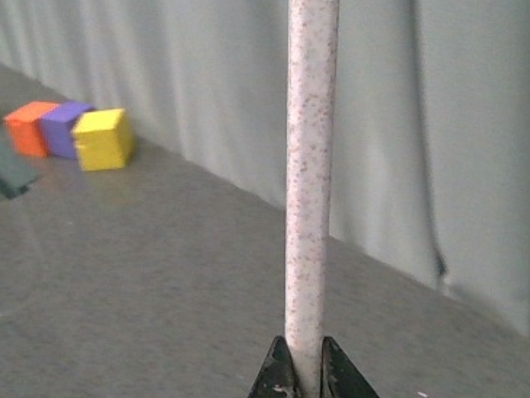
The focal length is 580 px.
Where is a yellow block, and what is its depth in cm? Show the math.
Position in the image: (102, 136)
Opposite edges: (96, 111), (110, 168)
Span in the image = √((110 − 96)² + (168 − 111)²) = 59 px
Actual span ≈ 7.9 cm
Distance from the camera = focal length × actual span / span in the image = 580 × 7.9 / 59 = 77.7 cm
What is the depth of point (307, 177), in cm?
8.2
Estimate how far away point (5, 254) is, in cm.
65.3
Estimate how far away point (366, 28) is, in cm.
43.5
